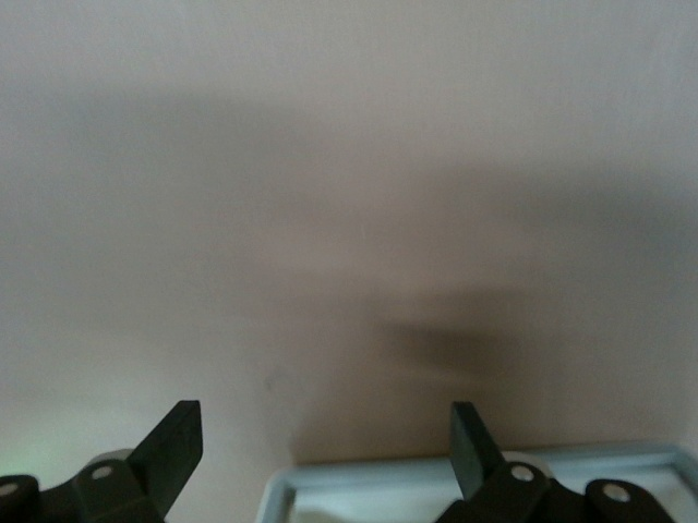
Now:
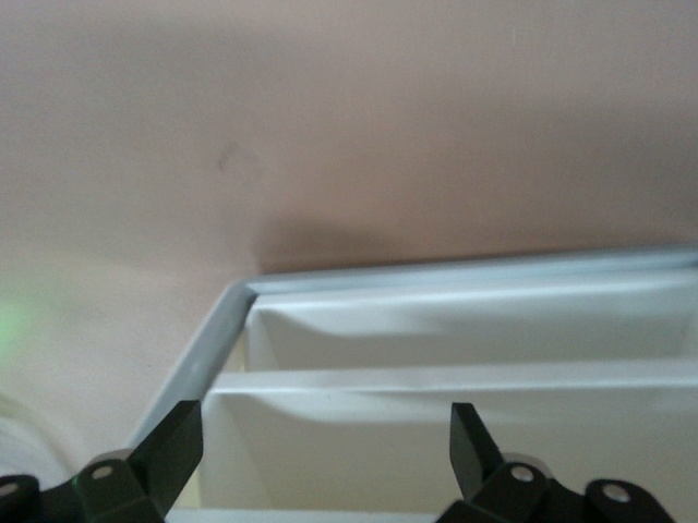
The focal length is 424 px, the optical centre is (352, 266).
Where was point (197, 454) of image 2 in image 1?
on the gripper
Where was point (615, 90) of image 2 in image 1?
[586, 341]
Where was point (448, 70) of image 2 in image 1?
[459, 325]
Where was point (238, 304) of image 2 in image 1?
[280, 503]
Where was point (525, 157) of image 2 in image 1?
[521, 382]
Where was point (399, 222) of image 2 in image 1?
[419, 427]
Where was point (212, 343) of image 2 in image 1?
out of view
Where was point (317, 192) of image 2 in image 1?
[350, 404]
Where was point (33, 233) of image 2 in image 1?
[86, 430]
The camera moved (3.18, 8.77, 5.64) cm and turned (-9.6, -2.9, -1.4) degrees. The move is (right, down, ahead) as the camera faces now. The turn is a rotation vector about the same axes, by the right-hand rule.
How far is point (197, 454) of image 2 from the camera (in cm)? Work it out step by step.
Same point in image 1: it moves with the camera, so can't triangulate
Depth: about 15.0 cm
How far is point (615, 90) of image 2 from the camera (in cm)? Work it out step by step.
Same point in image 1: (586, 341)
Lens distortion: small
With the camera's turn undone = (586, 341) rotated by (9.6, 2.9, 1.4) degrees = (610, 276)
Shift in y = 276 - 90 = 186 px
Pixels from centre = 276 - 266 = 10 px
Depth = (focal length * move down - pixels from centre * move ahead) / shift = (424 * 8.77 - 10 * 5.64) / 186 = (3718.48 - 56.4) / 186 = 3662.08 / 186 = 19.7 cm
